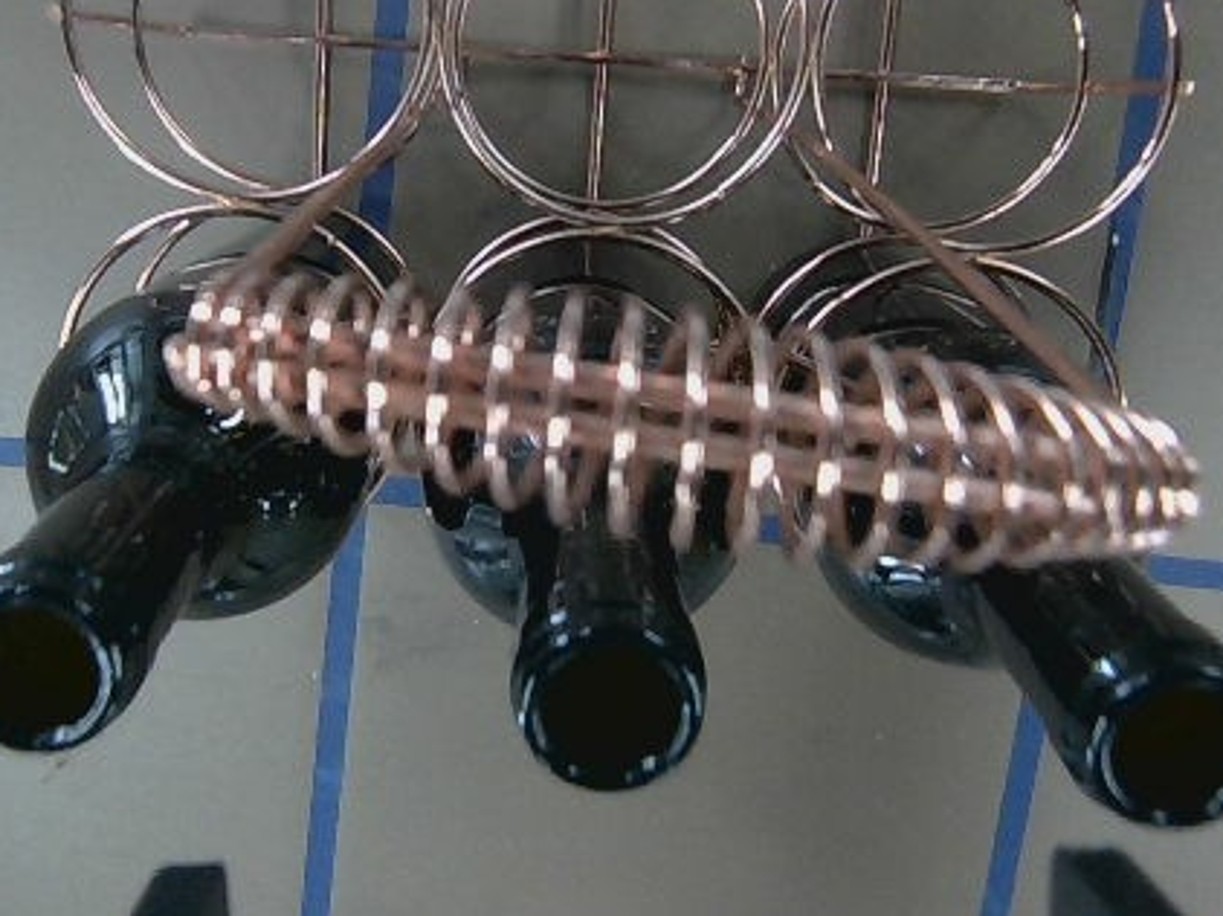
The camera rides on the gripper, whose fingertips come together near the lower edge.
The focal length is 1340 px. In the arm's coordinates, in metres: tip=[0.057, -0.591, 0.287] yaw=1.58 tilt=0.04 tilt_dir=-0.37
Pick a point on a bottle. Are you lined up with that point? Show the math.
Bottle: at (181, 508)
Where the gripper would land: (619, 773)
Offset right in the picture ≈ -0.070 m
Offset up in the picture ≈ 0.033 m
Picture right, in the arm's axes = (cos(yaw), sin(yaw)) = (cos(1.58), sin(1.58)) = (-0.009, 1.000)
Picture up, in the arm's axes = (-sin(yaw), cos(yaw)) = (-1.000, -0.009)
Move = offset right × picture right + offset up × picture up = -0.070 × (-0.009, 1.000) + 0.033 × (-1.000, -0.009) = (-0.032, -0.070) m
Goal = tip + move = (0.057, -0.591) + (-0.032, -0.070) = (0.025, -0.661) m
Distance to move = √((-0.032)² + (-0.070)²) = 0.077 m
Lined up (within 0.02 m)? 0.077 ≥ 0.02, so no
